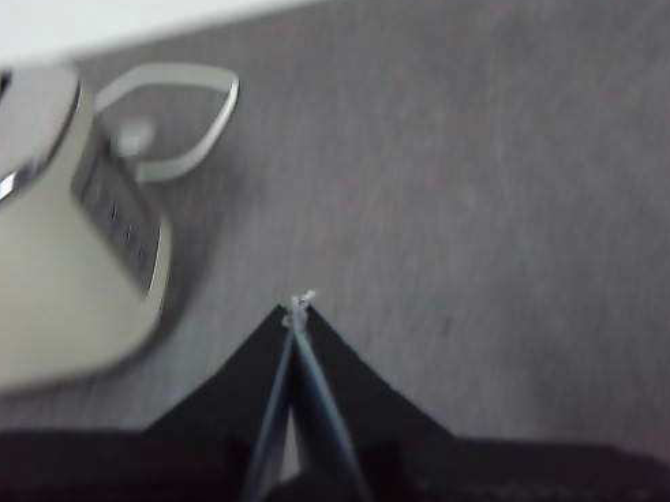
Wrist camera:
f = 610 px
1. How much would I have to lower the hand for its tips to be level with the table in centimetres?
24.6 cm
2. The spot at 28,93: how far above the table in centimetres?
17.8 cm
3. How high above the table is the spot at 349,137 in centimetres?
0.0 cm
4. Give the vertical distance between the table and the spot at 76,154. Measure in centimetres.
15.7 cm
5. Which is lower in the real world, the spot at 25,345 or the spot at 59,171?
The spot at 25,345
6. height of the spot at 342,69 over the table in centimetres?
0.0 cm
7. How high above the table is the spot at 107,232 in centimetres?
10.9 cm
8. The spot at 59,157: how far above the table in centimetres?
16.7 cm
